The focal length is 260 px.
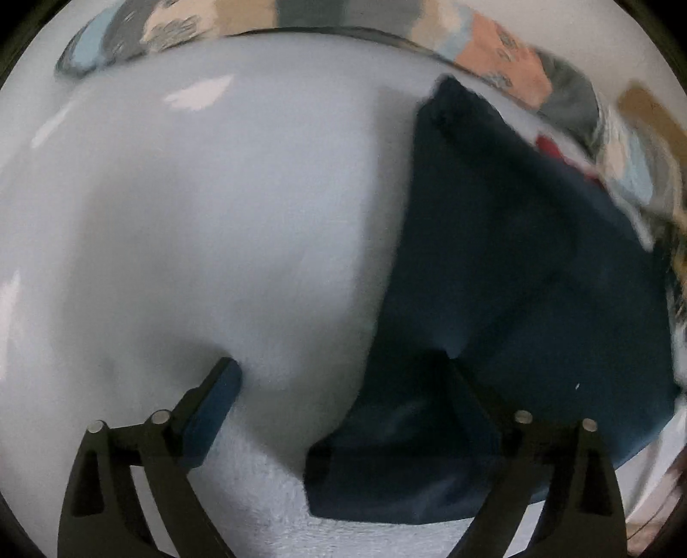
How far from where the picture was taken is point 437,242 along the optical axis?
0.139m

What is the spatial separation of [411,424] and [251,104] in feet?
0.840

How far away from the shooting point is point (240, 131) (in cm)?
16.2

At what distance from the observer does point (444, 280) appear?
13.1 cm

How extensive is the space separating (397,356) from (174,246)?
0.127 meters

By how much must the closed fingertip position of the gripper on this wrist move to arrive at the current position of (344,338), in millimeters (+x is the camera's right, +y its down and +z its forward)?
(1, -12, -12)

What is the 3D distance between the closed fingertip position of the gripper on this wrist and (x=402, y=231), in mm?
76

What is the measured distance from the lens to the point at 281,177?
5.83 inches

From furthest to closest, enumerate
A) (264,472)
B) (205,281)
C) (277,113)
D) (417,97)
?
(417,97)
(277,113)
(205,281)
(264,472)

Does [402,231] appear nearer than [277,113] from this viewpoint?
Yes

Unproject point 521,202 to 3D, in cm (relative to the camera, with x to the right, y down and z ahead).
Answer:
(12.6, -6.0, 14.7)

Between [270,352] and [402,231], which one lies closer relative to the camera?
[270,352]

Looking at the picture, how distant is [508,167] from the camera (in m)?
0.154

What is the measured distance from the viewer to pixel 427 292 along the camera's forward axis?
128mm

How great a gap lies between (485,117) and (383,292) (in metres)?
0.178

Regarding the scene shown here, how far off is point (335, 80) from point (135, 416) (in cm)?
32.0

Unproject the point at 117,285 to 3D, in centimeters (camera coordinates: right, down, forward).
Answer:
(-12.4, -0.2, 10.7)

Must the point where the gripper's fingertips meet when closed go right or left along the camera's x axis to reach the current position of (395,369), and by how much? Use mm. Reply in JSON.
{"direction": "right", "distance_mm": 25}

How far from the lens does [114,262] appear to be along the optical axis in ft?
0.365

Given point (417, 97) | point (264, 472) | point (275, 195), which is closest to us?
point (264, 472)

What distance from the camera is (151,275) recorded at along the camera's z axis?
11.3 cm

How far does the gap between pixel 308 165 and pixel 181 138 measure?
110 mm

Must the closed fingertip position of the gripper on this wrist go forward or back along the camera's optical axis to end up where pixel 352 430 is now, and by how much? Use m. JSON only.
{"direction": "back", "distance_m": 0.028}

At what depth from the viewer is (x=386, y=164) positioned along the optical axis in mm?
167

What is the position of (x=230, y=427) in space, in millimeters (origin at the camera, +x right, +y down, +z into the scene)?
(-48, 60, 95)

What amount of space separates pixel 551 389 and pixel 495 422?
8.1 centimetres

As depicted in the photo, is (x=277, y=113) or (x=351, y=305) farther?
(x=277, y=113)
